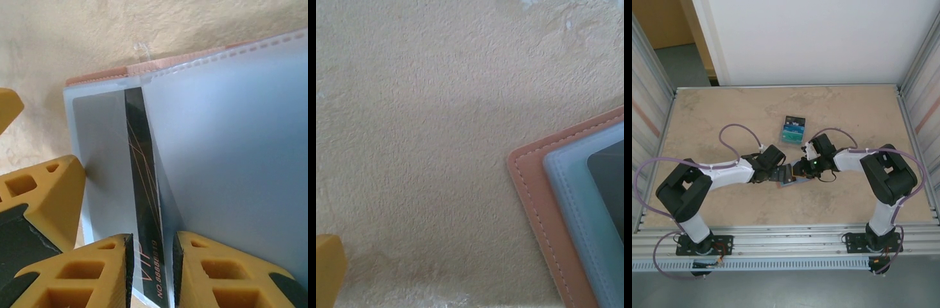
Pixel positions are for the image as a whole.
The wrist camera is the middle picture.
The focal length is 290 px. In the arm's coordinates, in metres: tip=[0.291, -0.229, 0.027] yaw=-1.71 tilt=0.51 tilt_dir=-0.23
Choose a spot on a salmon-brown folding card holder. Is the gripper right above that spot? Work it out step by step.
Salmon-brown folding card holder: pixel (533, 199)
Going straight down, the gripper lands at: (482, 233)
Error right in the picture ≈ 0.018 m
Error up in the picture ≈ 0.013 m
Picture right, in the arm's axes = (cos(yaw), sin(yaw)) = (cos(-1.71), sin(-1.71)) = (-0.139, -0.990)
Picture up, in the arm's axes = (-sin(yaw), cos(yaw)) = (0.990, -0.139)
Move = error right · picture right + error up · picture up = 0.018 · (-0.139, -0.990) + 0.013 · (0.990, -0.139) = (0.010, -0.020) m
New position = tip + move = (0.291, -0.229) + (0.010, -0.020) = (0.301, -0.249) m
Length of the move = √(0.010² + (-0.020)²) = 0.022 m
Lined up (within 0.02 m)? 0.022 ≥ 0.02, so no
